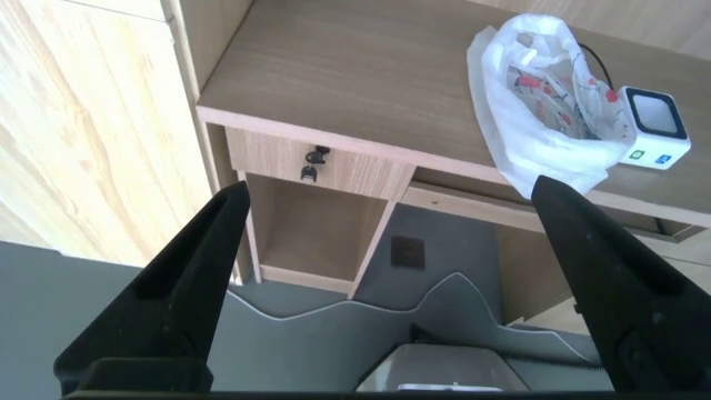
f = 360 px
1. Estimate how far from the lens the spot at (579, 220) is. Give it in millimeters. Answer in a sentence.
The z-distance from the camera to the spot at (579, 220) is 106 millimetres.
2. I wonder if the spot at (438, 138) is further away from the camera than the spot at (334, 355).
nope
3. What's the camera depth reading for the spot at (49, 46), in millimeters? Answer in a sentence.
The camera sees the spot at (49, 46) at a depth of 442 millimetres.
